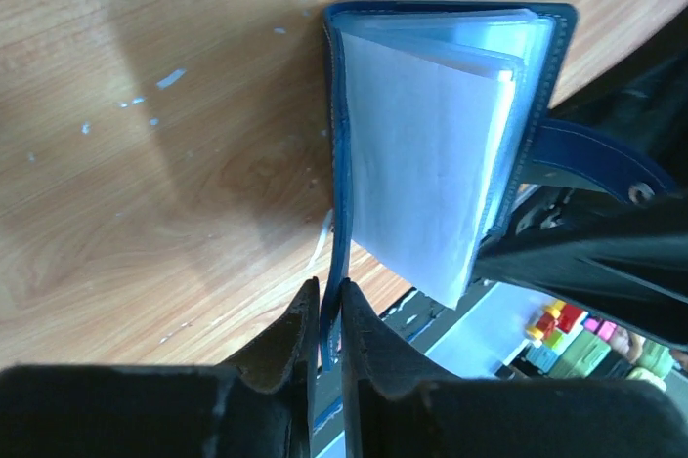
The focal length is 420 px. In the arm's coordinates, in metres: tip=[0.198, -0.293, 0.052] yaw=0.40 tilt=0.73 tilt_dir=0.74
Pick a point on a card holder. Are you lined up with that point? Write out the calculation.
Card holder: pixel (417, 53)
Going straight down, the gripper lands at: (262, 229)
Gap right in the image ≈ 0.027 m
Gap up in the image ≈ 0.075 m
Image right, in the arm's axes = (cos(yaw), sin(yaw)) = (cos(0.40), sin(0.40)) = (0.921, 0.389)
Image up, in the arm's axes = (-sin(yaw), cos(yaw)) = (-0.389, 0.921)
Move = gap right · image right + gap up · image up = 0.027 · (0.921, 0.389) + 0.075 · (-0.389, 0.921) = (-0.004, 0.080) m
Goal = tip + move = (0.198, -0.293) + (-0.004, 0.080) = (0.194, -0.213) m
Length of the move = √((-0.004)² + 0.080²) = 0.080 m
Lined up (within 0.02 m)? 0.080 ≥ 0.02, so no
